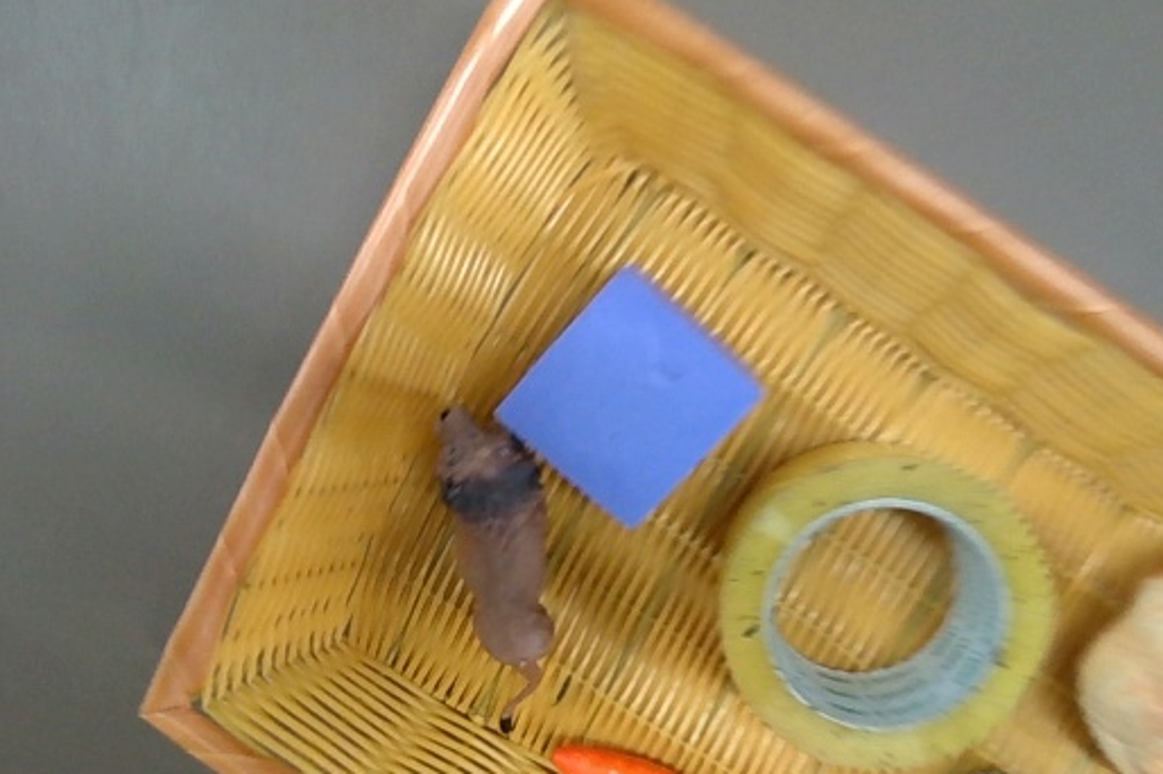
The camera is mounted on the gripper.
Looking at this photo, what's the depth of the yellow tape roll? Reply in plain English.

The camera is 309mm from the yellow tape roll.

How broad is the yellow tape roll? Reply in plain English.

Close to 111mm.

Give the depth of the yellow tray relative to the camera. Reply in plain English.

308mm.

